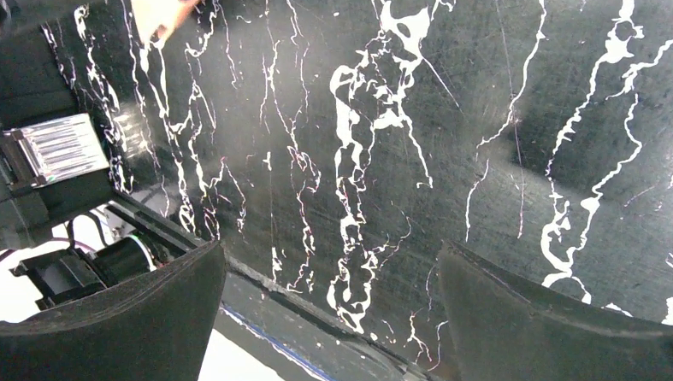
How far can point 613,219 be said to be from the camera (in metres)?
0.17

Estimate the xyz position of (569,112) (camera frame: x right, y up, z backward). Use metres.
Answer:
(0.105, 0.035, -0.167)

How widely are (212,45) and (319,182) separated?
132mm

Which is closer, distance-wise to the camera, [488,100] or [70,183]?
[488,100]

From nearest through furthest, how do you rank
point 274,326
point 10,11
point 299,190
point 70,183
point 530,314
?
point 530,314 → point 10,11 → point 299,190 → point 274,326 → point 70,183

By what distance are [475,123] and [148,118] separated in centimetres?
32.2

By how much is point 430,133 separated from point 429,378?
7.96 inches

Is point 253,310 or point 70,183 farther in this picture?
point 70,183

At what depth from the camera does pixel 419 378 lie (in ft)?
0.99

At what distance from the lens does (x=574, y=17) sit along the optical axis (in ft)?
0.51

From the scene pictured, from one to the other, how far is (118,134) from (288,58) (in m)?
0.29

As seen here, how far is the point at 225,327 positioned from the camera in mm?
470

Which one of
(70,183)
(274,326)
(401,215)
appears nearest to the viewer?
(401,215)

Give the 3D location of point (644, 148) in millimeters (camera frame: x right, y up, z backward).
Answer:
(131, 18, -157)

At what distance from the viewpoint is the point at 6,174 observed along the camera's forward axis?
0.38m

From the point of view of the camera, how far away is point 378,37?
20.5cm

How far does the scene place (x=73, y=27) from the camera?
0.39 m

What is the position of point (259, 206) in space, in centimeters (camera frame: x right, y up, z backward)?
(-6.8, -1.4, -32.7)

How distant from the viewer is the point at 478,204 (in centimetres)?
21.0

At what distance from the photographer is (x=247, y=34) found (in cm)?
25.8

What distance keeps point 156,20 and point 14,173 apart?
273 millimetres

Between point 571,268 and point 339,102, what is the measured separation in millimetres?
162
